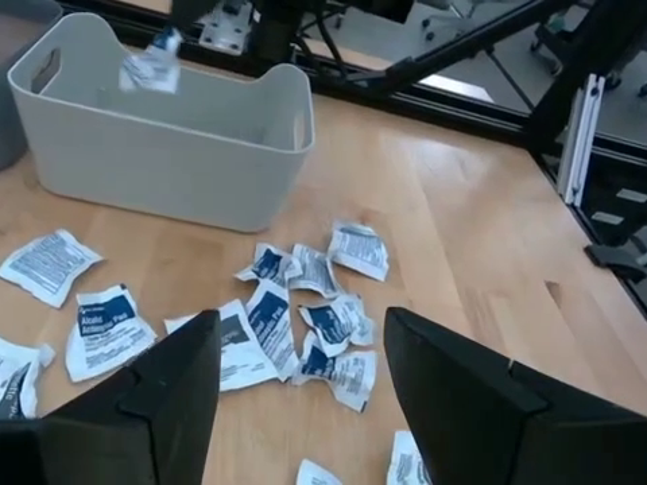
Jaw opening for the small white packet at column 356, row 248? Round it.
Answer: about 5 cm
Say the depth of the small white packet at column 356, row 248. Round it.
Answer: about 33 cm
